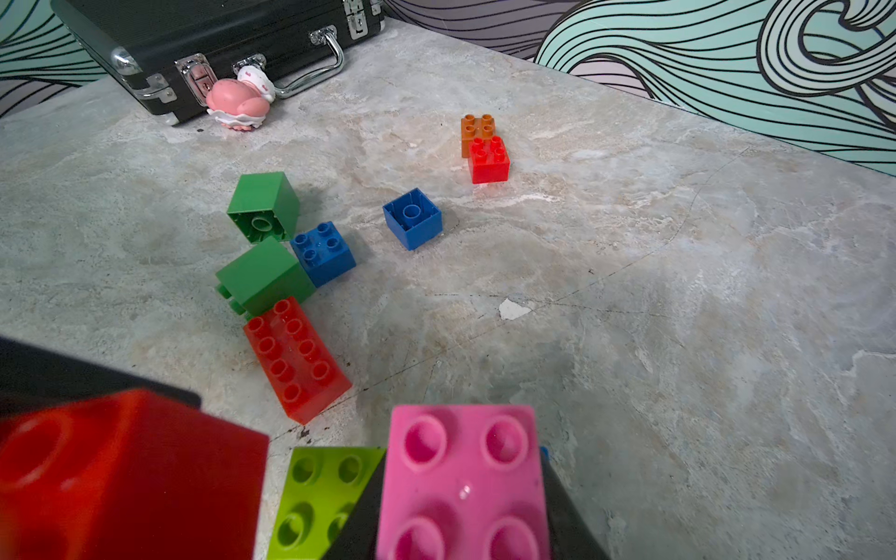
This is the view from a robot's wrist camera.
The distance from the pink brick at (460, 484) to the long red brick at (296, 359) is 6 in.
The overall length of the long red brick at (296, 359) works out to 3 in.
From the lens, the long red brick at (296, 359) is about 7 in away.
